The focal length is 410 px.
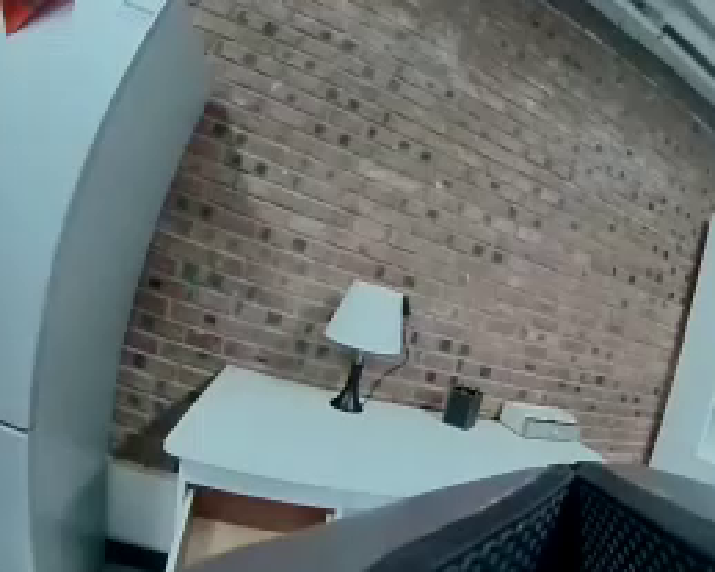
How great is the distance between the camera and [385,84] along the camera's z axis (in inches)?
52.02

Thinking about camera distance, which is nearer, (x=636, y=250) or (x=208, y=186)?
(x=208, y=186)

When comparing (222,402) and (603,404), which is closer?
(222,402)

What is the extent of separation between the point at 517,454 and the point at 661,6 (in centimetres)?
176.0

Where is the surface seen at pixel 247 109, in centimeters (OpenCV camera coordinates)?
(-35.2, -50.9, 128.5)

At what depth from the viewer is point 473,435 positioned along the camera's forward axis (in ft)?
4.051

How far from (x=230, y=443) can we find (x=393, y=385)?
25.99 inches

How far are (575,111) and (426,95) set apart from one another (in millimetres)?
612

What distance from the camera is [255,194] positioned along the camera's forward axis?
131.0 cm

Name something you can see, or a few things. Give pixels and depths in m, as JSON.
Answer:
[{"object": "drawer", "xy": [241, 531], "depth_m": 0.891}]

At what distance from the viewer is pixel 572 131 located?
1.412 meters

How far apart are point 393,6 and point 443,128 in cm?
45.3

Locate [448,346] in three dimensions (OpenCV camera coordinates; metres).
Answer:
(0.298, 0.210, 1.421)

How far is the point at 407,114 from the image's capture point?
1.338 m

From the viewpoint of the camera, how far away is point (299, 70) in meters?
1.290

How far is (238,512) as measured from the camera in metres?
0.886

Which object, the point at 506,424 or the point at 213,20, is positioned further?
the point at 506,424

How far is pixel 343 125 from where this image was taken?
1321mm
